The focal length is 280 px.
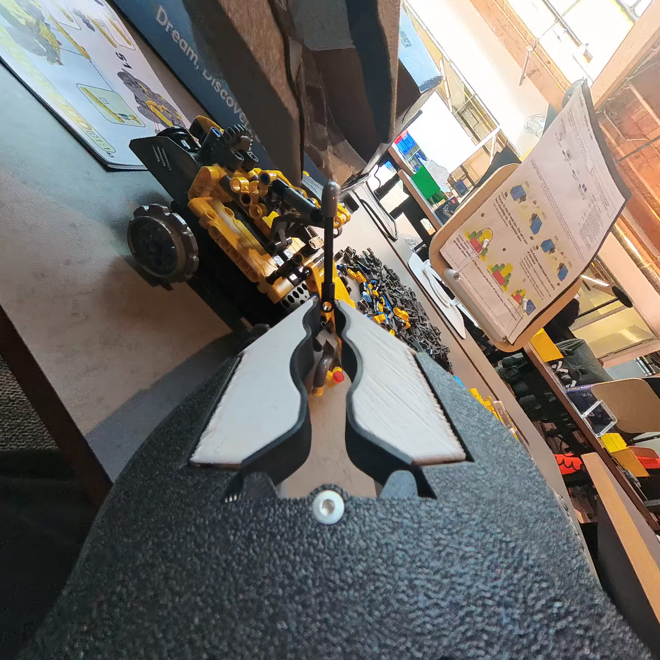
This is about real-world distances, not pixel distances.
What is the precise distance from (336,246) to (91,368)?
309 mm

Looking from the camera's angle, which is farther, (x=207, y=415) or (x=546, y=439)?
(x=546, y=439)

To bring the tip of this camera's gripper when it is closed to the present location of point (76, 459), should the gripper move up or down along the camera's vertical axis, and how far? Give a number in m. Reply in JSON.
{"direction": "down", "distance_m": 0.062}

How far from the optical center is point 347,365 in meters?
0.106

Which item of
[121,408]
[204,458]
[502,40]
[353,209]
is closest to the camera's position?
[204,458]

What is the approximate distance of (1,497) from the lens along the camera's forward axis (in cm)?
10.8

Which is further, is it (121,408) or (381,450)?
(121,408)

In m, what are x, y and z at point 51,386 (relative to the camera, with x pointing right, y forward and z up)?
(-0.104, 0.104, -0.021)

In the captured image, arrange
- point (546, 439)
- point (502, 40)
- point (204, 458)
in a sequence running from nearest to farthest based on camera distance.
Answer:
point (204, 458), point (546, 439), point (502, 40)

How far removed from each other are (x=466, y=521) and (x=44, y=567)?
0.544ft

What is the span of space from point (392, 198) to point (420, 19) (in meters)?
5.199

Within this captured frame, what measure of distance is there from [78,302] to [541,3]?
6.863 m

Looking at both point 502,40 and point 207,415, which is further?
point 502,40

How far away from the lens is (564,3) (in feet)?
12.692

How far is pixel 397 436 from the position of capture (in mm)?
69

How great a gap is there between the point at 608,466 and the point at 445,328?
1.810 meters

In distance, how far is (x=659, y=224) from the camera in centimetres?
488.2

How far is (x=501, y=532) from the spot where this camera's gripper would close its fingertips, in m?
0.118

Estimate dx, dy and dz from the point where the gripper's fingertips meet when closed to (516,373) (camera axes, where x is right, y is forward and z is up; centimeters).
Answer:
(168.2, 234.9, -40.7)

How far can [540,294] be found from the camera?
587mm

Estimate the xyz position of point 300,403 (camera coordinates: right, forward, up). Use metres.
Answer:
(-0.008, 0.078, -0.021)

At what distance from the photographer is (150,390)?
12.6cm

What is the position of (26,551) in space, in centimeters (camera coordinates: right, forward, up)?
(-12.3, 11.2, -8.9)

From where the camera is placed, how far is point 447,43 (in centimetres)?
495.6

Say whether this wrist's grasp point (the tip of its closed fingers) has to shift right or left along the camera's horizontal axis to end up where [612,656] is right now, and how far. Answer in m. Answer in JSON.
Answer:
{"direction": "right", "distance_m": 0.039}

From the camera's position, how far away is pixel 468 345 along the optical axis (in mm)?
657

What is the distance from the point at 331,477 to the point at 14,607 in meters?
0.145
